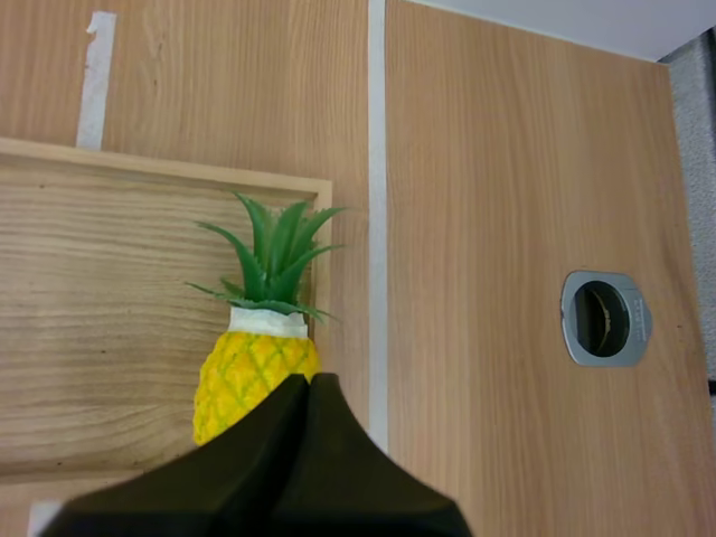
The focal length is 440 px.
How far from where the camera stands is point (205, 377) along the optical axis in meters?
0.18

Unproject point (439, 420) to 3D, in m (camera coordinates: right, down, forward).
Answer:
(0.048, 0.090, 0.266)

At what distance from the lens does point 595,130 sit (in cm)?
34.0

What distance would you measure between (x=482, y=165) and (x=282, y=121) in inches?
5.51

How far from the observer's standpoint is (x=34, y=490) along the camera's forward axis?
18.5 cm

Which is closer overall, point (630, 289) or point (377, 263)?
point (377, 263)

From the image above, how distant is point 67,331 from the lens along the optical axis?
0.21m

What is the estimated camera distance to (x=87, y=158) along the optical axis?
20.9cm

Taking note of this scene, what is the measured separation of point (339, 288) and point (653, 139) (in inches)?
11.77

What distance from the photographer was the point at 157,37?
251 millimetres

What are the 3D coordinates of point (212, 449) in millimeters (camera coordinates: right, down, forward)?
(-24, 29, 71)

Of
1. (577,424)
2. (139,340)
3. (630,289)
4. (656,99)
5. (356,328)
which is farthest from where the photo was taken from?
(656,99)

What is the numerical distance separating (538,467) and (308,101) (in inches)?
10.96

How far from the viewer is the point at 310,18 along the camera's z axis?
0.926ft

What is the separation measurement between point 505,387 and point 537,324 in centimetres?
5.0

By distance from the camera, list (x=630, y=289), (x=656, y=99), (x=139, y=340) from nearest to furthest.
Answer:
(x=139, y=340) < (x=630, y=289) < (x=656, y=99)

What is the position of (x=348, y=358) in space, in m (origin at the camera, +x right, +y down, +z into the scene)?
(-0.007, 0.050, 0.255)

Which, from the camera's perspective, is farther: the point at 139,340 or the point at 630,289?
the point at 630,289

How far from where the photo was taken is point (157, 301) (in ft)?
0.73

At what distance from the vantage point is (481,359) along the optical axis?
0.28 meters

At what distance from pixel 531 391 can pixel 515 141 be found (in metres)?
0.18

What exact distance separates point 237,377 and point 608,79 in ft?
1.21

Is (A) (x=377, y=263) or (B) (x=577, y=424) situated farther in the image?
(B) (x=577, y=424)
